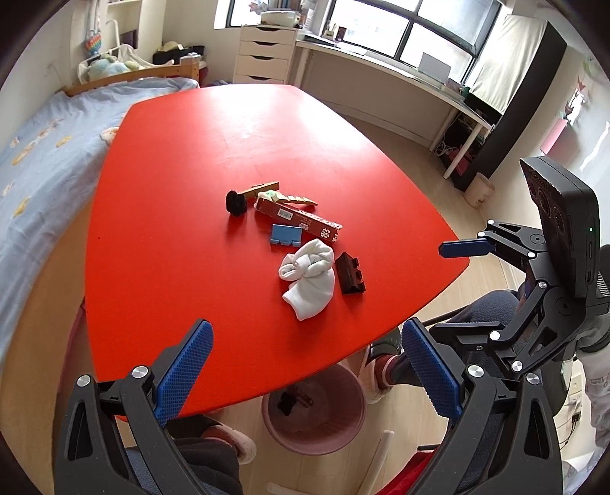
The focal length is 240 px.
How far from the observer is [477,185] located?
1.339 m

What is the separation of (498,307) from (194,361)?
37.8 cm

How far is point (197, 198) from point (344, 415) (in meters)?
0.530

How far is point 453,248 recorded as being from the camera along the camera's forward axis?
0.660 ft

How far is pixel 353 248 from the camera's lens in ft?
0.893

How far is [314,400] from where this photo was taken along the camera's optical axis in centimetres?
55.1

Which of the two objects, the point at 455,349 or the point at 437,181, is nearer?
the point at 455,349

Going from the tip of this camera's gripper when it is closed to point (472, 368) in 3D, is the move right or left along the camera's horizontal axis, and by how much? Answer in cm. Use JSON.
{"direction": "right", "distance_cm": 6.2}

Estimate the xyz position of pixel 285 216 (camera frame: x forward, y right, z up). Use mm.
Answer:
(259, -25, 46)

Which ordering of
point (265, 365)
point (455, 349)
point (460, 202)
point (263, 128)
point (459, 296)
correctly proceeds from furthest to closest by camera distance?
1. point (460, 202)
2. point (459, 296)
3. point (263, 128)
4. point (265, 365)
5. point (455, 349)

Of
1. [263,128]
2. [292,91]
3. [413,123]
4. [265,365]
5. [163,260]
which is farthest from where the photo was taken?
[413,123]

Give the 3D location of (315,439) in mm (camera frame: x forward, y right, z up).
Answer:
(414, 19, -413)

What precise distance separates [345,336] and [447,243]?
0.445 feet

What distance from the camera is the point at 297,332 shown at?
0.202 m

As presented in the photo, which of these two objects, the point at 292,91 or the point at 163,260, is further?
the point at 292,91

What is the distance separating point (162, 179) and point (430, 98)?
2149 millimetres

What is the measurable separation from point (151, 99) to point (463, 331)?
795 mm

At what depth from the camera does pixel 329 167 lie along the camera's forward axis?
0.360 metres

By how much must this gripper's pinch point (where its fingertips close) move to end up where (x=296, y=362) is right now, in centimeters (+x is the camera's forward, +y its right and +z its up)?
(5.6, -1.0, -5.5)

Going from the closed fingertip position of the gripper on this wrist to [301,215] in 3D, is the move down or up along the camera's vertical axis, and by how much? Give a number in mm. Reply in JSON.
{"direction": "up", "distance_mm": 82}

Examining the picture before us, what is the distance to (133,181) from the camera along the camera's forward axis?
257 mm

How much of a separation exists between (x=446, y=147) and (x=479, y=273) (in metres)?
1.257

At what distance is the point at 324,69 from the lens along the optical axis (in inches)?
57.49

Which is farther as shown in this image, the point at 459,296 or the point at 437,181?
the point at 437,181

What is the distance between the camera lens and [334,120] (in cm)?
48.8

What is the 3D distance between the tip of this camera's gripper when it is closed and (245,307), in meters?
0.093

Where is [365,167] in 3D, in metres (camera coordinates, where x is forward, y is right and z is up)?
(0.387, 0.103, 0.161)
